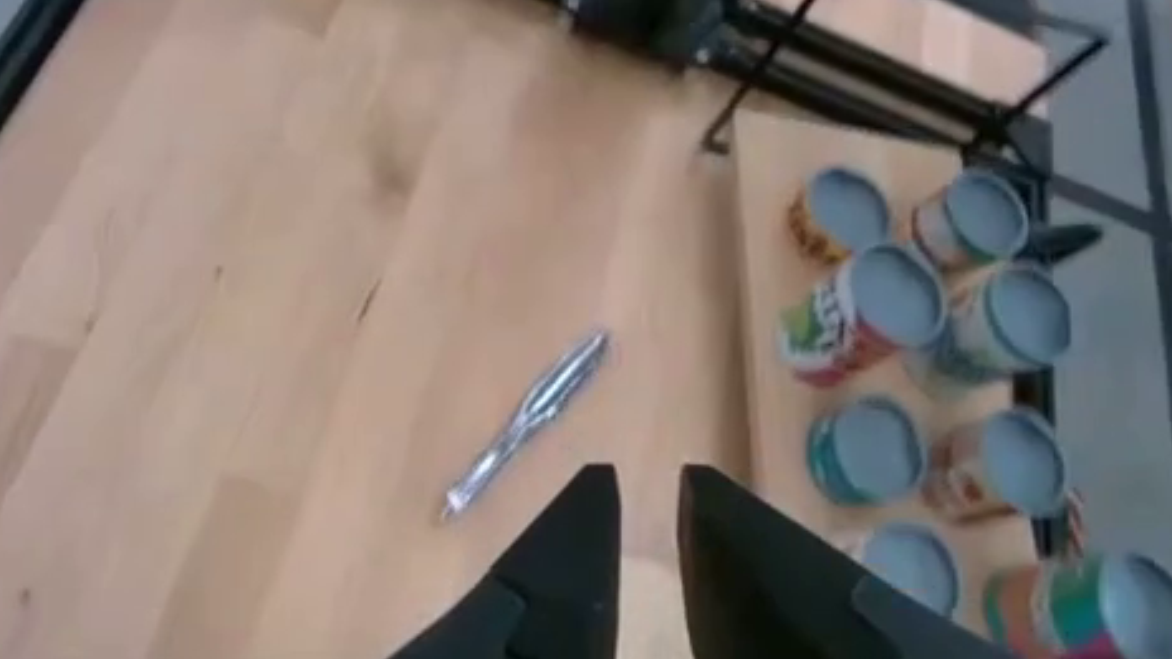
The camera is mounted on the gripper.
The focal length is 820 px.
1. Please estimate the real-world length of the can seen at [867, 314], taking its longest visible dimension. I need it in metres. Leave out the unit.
0.099
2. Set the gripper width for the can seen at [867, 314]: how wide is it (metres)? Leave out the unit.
0.056
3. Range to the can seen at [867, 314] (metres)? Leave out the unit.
0.453
